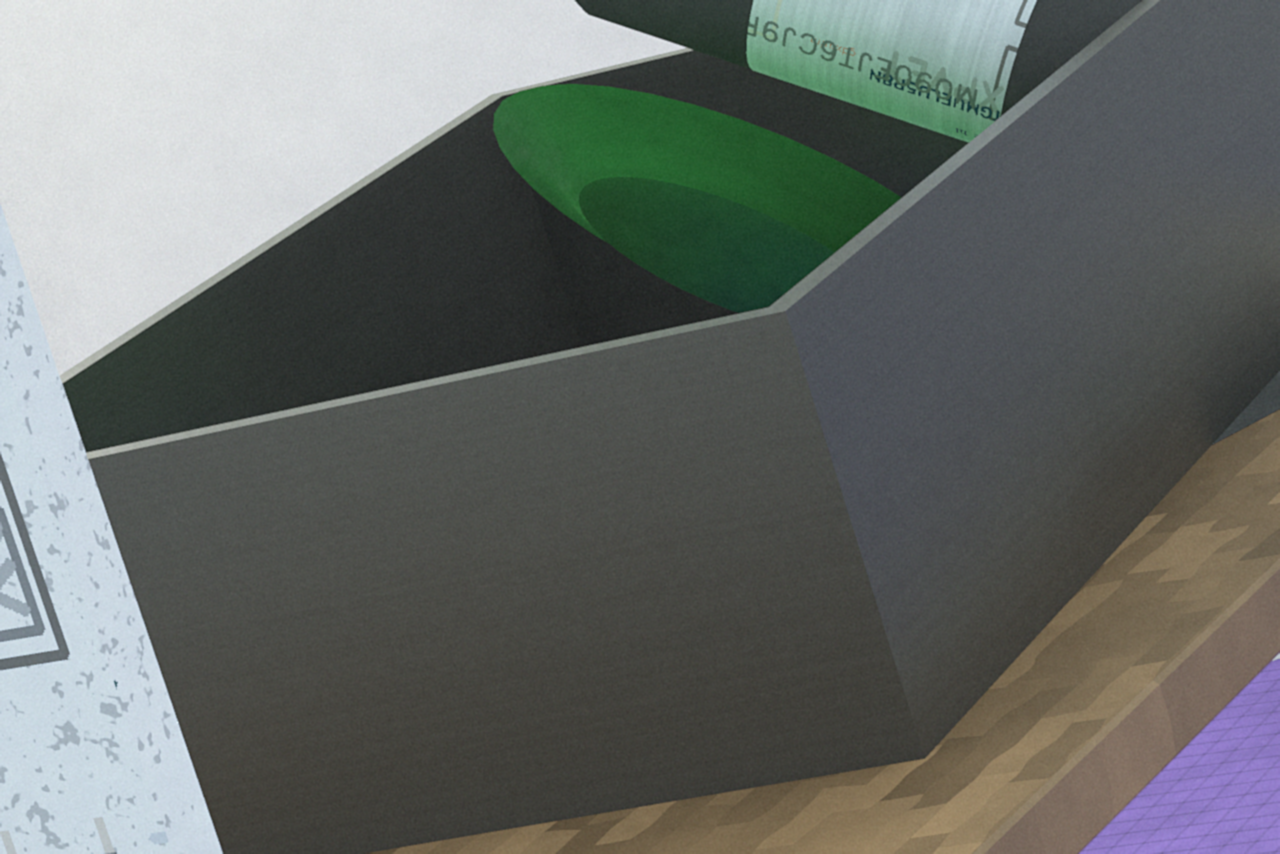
If you measured straight from point column 326, row 606 to the plate at pixel column 688, row 188 with a ruler, what would you get?
Answer: about 0.32 meters
Tell me if point column 225, row 409 is nearer to the camera than 3.9 meters.
Answer: yes
What is the depth value of point column 505, row 493?
Answer: about 1.99 meters
